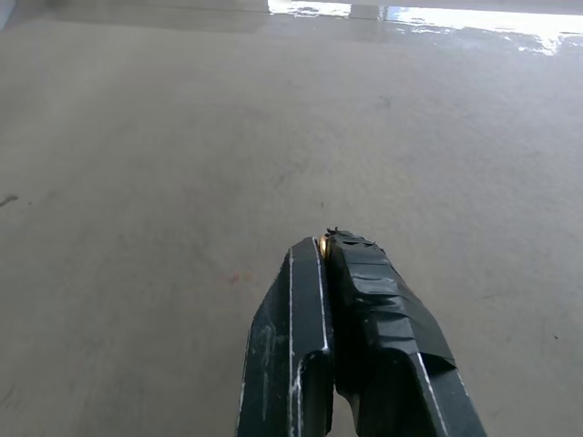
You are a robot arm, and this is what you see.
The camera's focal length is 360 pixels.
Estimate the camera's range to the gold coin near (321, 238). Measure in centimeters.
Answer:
9.3 centimeters
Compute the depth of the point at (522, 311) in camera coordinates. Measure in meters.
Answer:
0.111 meters
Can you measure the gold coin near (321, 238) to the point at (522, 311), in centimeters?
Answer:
7.0 centimeters
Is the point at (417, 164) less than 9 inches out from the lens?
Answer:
yes
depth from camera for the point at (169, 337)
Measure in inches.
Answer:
4.3 inches
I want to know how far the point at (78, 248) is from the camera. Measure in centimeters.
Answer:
13.2 centimeters
